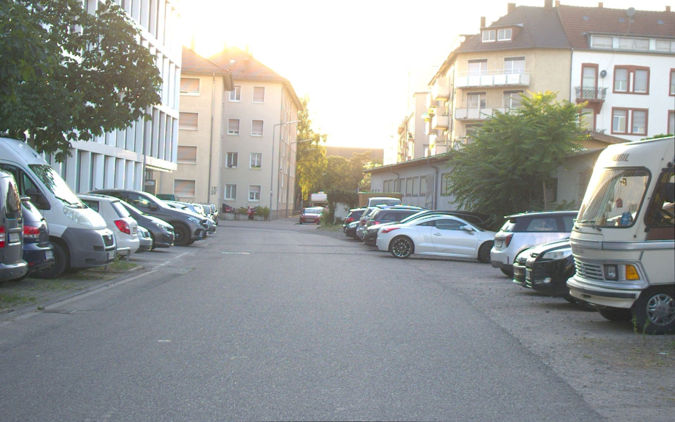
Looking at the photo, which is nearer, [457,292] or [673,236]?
[673,236]

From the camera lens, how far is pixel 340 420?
869 centimetres

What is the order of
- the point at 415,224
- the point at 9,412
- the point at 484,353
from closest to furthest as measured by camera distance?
the point at 9,412 → the point at 484,353 → the point at 415,224

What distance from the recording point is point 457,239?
116ft

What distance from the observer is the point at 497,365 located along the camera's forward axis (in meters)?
11.7

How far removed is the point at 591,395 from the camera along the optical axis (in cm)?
1008

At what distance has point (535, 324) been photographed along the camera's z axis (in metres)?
16.0

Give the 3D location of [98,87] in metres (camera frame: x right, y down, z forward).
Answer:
(-4.69, -2.35, 23.89)

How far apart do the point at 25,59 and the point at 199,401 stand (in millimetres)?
7158

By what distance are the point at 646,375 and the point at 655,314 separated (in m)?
3.43

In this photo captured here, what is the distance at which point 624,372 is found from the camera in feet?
38.3

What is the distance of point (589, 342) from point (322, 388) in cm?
526

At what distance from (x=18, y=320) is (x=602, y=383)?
739 centimetres

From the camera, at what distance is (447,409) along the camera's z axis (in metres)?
9.21

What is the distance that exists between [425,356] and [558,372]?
1429 millimetres

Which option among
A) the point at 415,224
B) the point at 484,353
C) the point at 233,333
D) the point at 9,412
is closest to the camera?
the point at 9,412

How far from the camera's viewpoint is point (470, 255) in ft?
115

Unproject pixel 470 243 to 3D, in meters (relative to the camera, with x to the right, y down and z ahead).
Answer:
(3.94, 1.08, 35.17)

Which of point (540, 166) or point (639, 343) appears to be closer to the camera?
point (639, 343)

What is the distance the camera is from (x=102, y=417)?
8.47 m

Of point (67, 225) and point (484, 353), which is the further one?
point (67, 225)

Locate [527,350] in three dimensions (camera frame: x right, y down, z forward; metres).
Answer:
(2.08, 1.54, 13.03)

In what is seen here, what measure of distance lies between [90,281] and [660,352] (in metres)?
10.9
